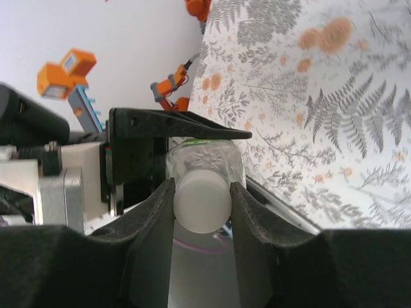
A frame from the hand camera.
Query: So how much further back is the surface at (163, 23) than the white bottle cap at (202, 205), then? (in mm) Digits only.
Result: 501
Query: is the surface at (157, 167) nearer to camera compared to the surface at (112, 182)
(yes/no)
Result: no
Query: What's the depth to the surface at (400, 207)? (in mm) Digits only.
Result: 276
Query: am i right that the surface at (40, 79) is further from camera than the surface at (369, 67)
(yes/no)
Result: yes
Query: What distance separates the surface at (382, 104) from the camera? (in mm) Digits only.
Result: 295
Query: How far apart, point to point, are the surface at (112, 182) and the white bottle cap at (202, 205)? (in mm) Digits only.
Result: 93
